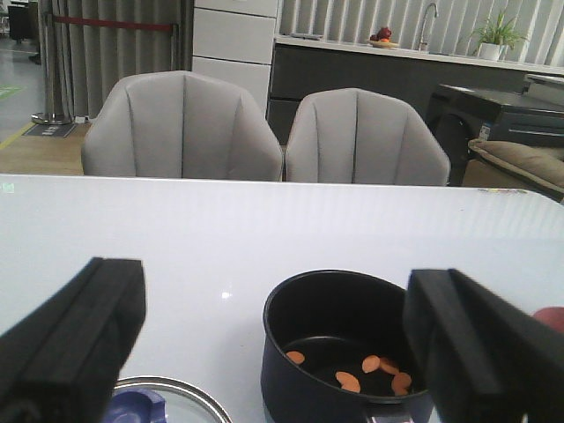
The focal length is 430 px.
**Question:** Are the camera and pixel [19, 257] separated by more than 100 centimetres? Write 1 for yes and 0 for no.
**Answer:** 0

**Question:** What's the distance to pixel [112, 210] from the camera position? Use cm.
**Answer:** 72.9 centimetres.

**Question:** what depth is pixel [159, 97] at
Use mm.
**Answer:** 1105 millimetres.

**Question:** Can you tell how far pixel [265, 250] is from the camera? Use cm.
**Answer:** 66.6 centimetres.

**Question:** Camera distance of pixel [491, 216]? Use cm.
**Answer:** 90.2 centimetres.

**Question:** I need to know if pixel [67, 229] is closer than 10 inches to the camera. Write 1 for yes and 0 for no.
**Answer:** 0

